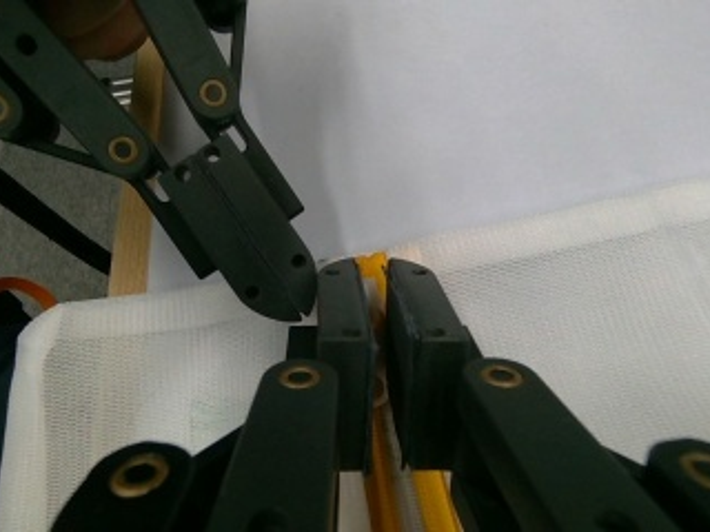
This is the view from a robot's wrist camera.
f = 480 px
lens-to-zipper distance:
107mm
